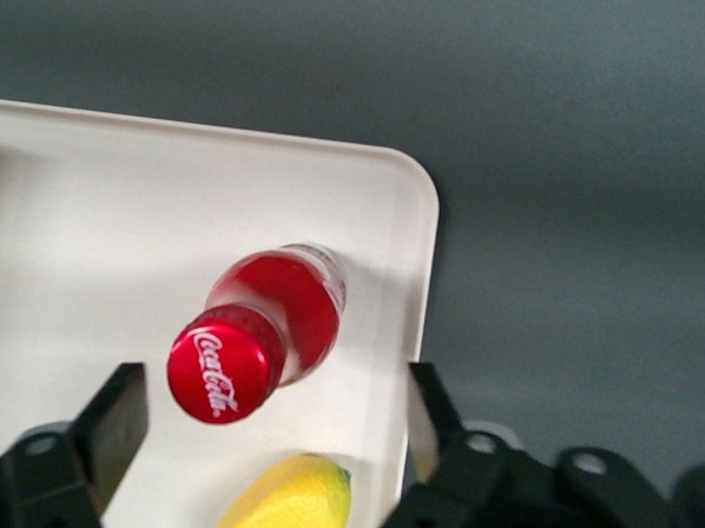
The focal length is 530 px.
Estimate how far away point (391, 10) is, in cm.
31.7
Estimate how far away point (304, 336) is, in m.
0.174
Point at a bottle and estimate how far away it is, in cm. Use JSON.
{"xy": [264, 331], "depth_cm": 12.9}
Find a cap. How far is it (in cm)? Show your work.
Position in the image: (228, 355)
Endpoints: (182, 407), (269, 320)
Apparent size = sqrt((269 - 182)**2 + (407 - 320)**2) = 123 px
True size ~ 2.9 cm
Depth = focal length * true size / apparent size = 530 * 2.9 / 123 = 12.5 cm
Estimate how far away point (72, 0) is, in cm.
33.4
